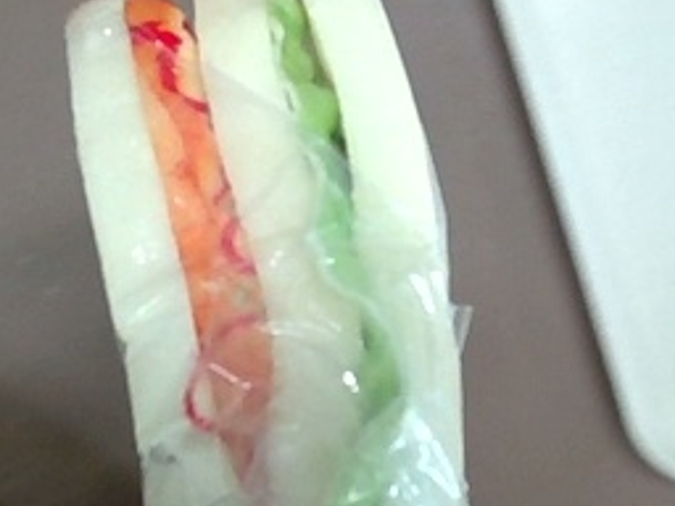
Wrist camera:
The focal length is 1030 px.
Which is at a greater distance from the camera, the surface at (96, 109) or the surface at (336, 504)?
The surface at (96, 109).
depth of the surface at (185, 288)
[centimeters]
12.8 cm.
So is the surface at (349, 185) further from the camera than 31 cm, would you say? Yes or no?
No.
